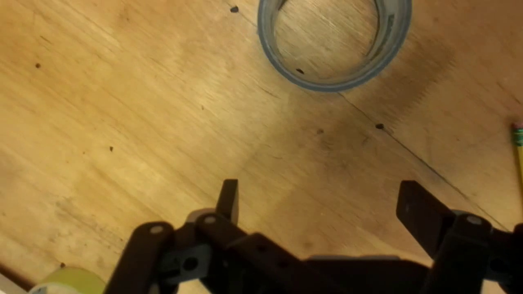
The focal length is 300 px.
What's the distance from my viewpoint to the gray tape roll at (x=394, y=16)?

Roughly 21.7 cm.

